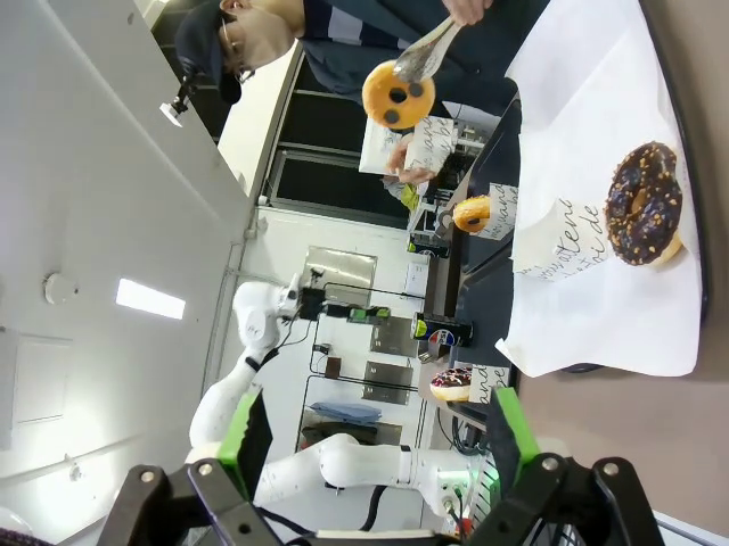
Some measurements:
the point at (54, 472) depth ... 74.0 in.
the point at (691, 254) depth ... 8.1 in.
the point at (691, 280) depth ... 8.1 in.
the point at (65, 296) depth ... 79.5 in.
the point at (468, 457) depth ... 38.7 in.
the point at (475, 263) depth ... 31.9 in.
